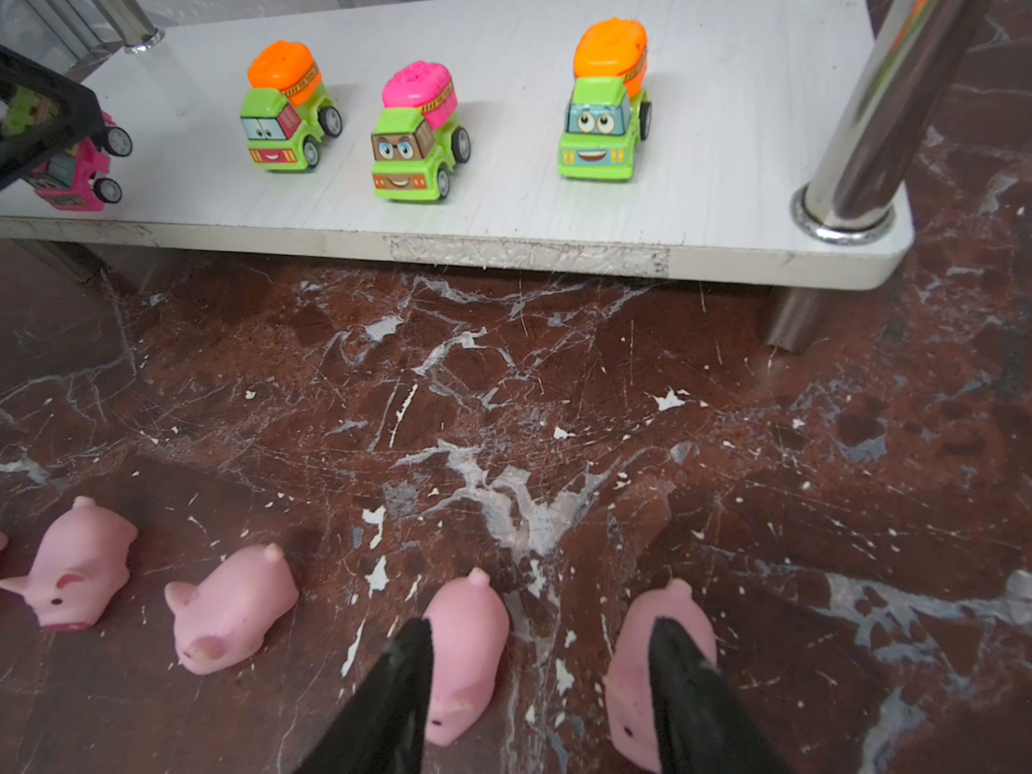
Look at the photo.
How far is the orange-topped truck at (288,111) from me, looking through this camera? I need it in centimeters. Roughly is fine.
21

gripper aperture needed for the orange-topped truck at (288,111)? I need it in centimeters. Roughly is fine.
4

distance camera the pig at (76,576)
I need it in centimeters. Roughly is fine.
19

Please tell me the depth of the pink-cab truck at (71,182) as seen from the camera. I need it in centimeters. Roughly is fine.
21

